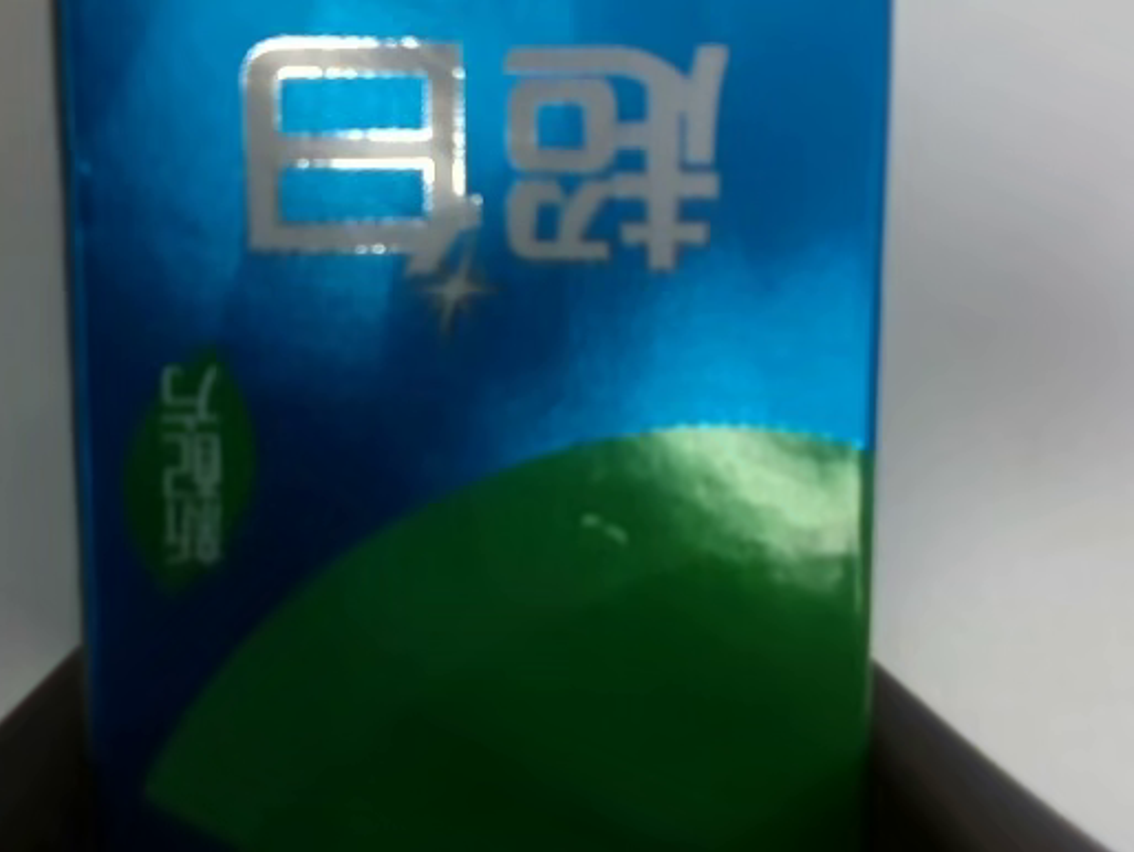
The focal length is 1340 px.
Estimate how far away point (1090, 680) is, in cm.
14.3
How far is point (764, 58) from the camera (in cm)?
8.2
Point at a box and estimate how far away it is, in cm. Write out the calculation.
Pixel: (471, 422)
Edges: (73, 397), (876, 397)
Size in pixels = 876 - 73 = 803 px
Physical size ≈ 5.1 cm
Distance = focal length × physical size / size in pixels = 1340 × 5.1 / 803 = 8.5 cm
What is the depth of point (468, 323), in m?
0.08
